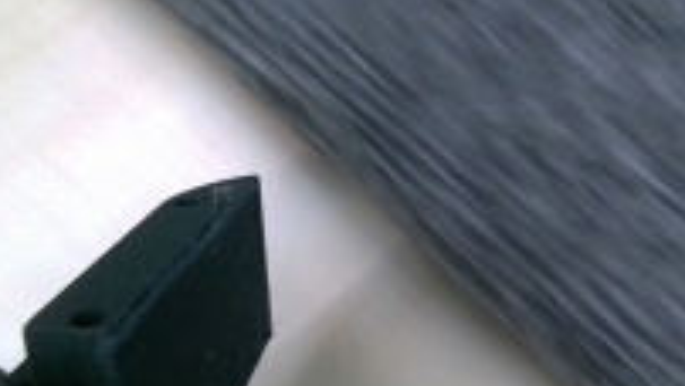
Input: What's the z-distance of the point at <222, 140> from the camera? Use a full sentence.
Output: From the viewpoint of this photo, the point at <222, 140> is 5.3 in away.
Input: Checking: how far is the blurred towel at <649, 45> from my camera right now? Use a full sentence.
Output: Looking through the camera, the blurred towel at <649, 45> is about 4.7 in away.
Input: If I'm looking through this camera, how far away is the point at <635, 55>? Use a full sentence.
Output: Relative to the camera, the point at <635, 55> sits at a depth of 4.7 in.
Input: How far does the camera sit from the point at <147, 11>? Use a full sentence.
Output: Seen from the camera, the point at <147, 11> lies at a depth of 5.7 in.
